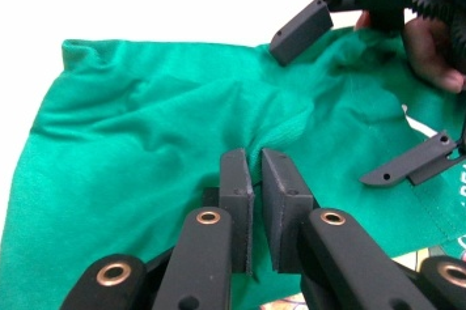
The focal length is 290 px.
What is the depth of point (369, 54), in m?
0.175
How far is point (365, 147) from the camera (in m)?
0.140
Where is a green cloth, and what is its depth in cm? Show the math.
Pixel: (153, 105)
Opposite edges: (14, 181), (405, 121)
Size in pixels = √((405 − 14)² + (181 − 121)²) = 396 px
Physical size ≈ 17.3 cm
Distance = focal length × physical size ÷ size in pixels = 290 × 17.3 ÷ 396 = 12.7 cm
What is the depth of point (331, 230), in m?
0.063
